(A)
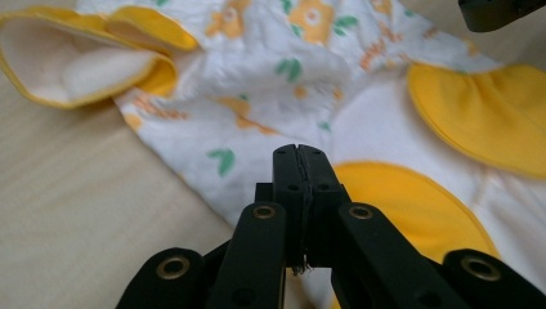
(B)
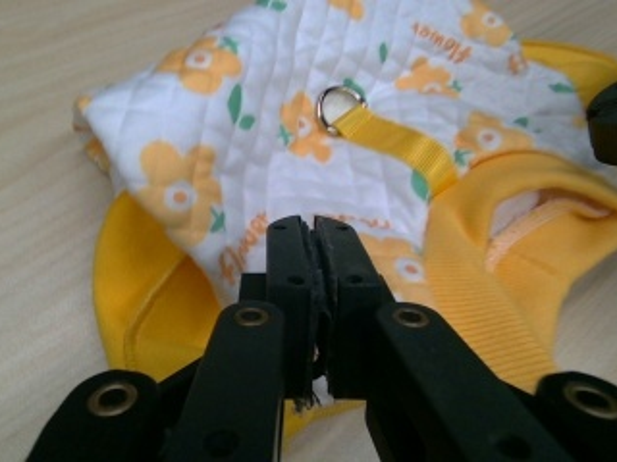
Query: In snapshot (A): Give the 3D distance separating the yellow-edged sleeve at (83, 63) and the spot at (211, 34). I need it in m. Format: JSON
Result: {"estimate_m": 0.076}
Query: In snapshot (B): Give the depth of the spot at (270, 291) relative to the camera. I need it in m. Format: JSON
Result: {"estimate_m": 0.075}
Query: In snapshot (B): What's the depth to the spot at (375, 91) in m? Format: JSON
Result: {"estimate_m": 0.189}
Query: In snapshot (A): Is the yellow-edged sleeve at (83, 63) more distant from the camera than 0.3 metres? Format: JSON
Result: {"estimate": false}
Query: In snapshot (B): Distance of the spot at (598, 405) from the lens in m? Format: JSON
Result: {"estimate_m": 0.057}
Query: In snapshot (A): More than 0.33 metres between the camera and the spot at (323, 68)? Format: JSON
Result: {"estimate": false}
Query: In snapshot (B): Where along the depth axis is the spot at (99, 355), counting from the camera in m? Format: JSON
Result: {"estimate_m": 0.127}
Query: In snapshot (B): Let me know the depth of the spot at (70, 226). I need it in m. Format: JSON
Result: {"estimate_m": 0.144}
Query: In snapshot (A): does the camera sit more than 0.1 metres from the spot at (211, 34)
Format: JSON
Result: {"estimate": true}
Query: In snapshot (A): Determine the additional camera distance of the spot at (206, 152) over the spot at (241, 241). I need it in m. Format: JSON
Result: {"estimate_m": 0.072}
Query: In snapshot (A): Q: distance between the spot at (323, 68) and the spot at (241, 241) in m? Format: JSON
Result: {"estimate_m": 0.127}
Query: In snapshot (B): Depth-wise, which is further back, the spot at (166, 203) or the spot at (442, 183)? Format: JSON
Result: {"estimate": "spot at (442, 183)"}
